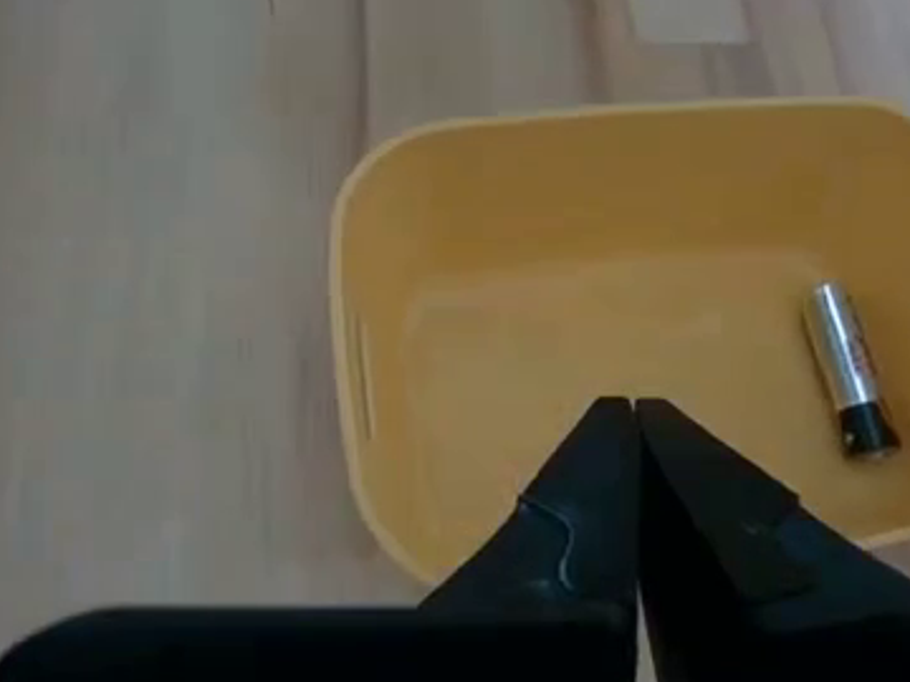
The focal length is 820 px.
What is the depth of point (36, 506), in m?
0.196
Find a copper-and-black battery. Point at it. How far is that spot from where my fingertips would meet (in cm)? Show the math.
Where the fingertips would meet: pixel (625, 435), depth ≈ 10.9 cm
Copper-and-black battery: pixel (837, 347), depth ≈ 22.7 cm
Forward = object depth - fingertip depth = 22.7 - 10.9 = 11.8 cm
Right of the fingertips ≈ 7.0 cm
Down from the fingertips ≈ -0.4 cm
Straight-line distance = √(forward² + right² + down²) = √(11.8² + 7.0² + (-0.4)²) = 13.7 cm
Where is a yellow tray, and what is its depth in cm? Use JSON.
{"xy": [585, 251], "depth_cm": 24.0}
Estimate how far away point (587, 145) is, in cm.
20.9
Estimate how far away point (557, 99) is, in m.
0.271
